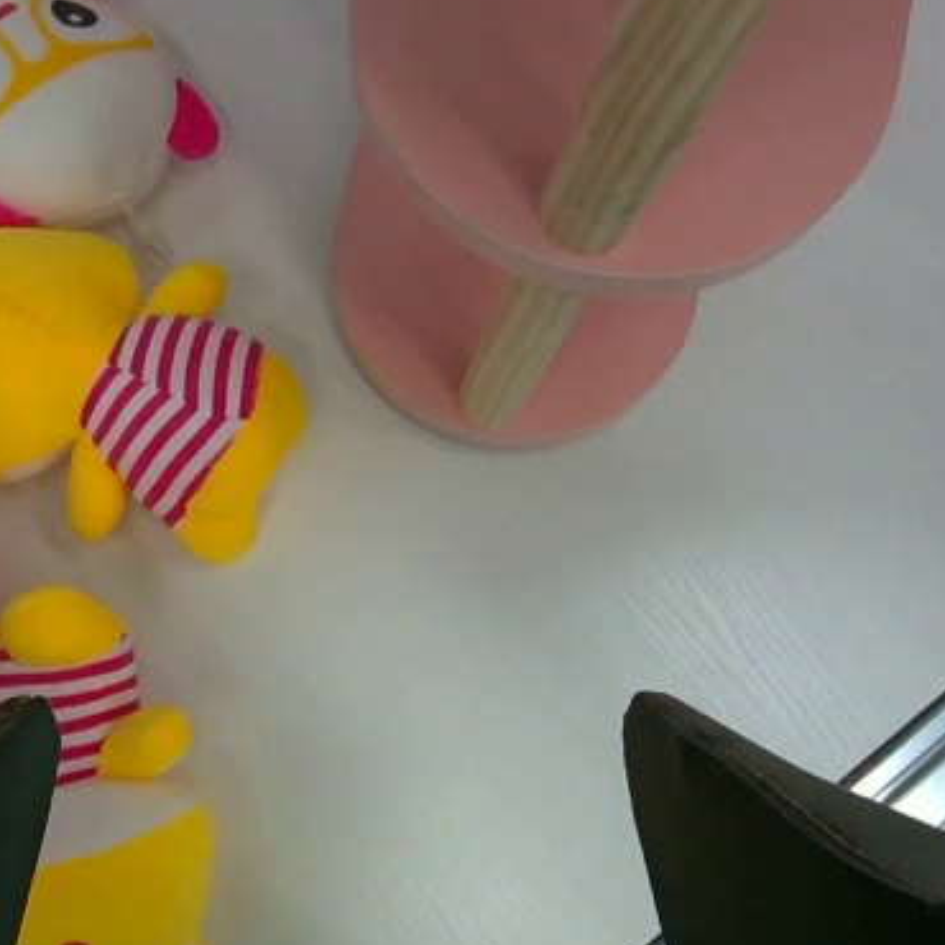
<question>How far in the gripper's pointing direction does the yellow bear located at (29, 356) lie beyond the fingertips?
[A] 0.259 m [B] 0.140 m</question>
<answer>A</answer>
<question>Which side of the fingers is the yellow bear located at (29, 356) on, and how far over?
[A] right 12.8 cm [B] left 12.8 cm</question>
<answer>B</answer>
